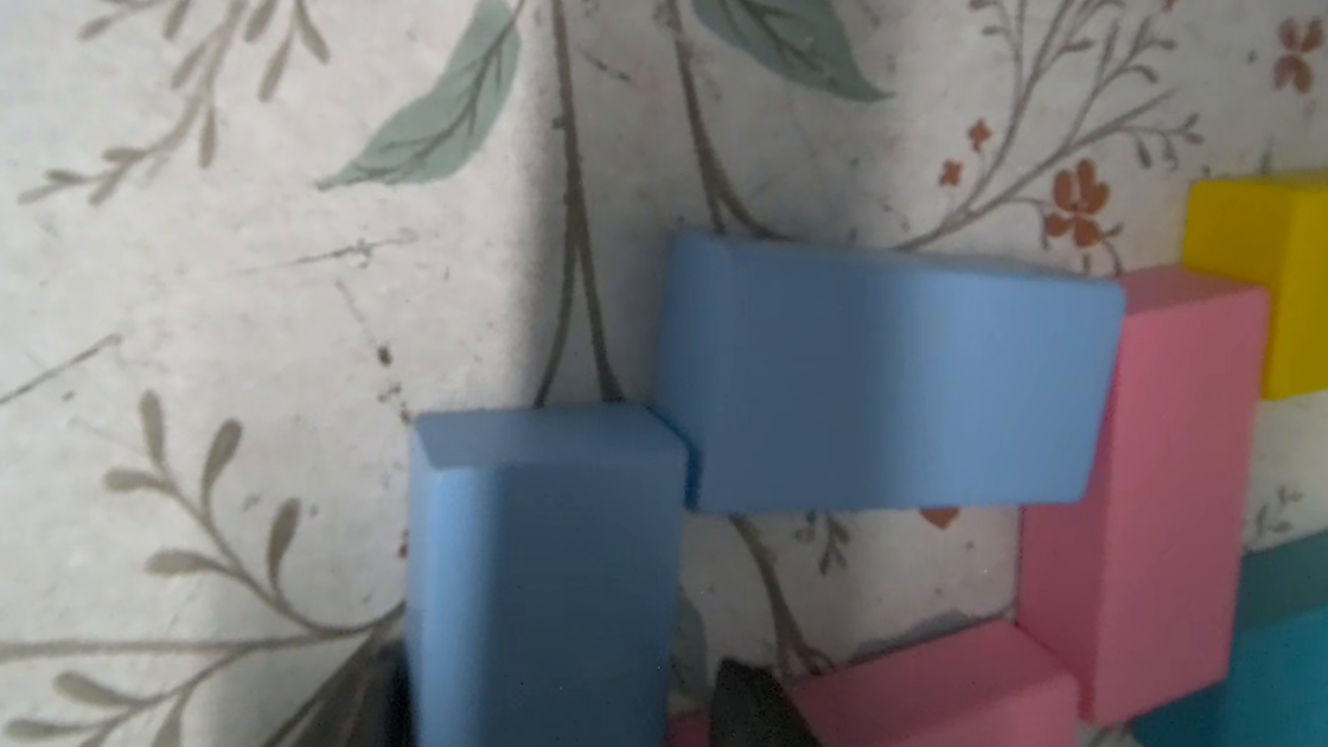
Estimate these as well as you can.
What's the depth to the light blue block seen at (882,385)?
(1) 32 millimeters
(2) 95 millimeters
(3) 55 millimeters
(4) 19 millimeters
2
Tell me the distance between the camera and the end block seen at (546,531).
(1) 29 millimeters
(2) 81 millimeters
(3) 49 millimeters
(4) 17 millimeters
2
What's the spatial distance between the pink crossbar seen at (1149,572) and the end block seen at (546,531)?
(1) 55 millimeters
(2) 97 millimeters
2
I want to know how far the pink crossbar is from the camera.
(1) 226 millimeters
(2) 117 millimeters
2
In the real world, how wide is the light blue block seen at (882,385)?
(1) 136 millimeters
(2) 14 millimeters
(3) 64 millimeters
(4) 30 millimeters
4
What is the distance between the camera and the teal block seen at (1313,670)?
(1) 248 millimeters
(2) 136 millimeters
2
